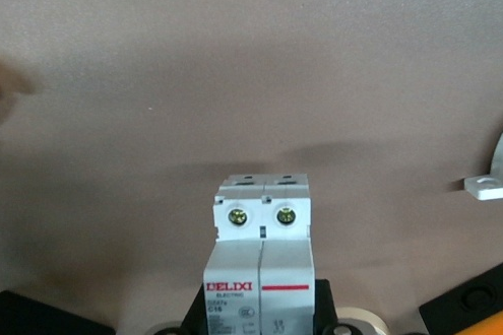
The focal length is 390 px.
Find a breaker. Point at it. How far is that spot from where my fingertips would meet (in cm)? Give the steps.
Where the fingertips would meet: at (265, 300), depth ≈ 16.4 cm
Breaker: at (260, 277), depth ≈ 13.1 cm
Forward = object depth - fingertip depth = 13.1 - 16.4 = -3.3 cm
Right of the fingertips ≈ 0.1 cm
Down from the fingertips ≈ -2.0 cm
Distance = sqrt(forward^2 + right^2 + down^2) = sqrt((-3.3)^2 + 0.1^2 + (-2.0)^2) = 3.9 cm
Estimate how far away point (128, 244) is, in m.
0.235
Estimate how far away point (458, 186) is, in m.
0.224
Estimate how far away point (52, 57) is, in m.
0.200
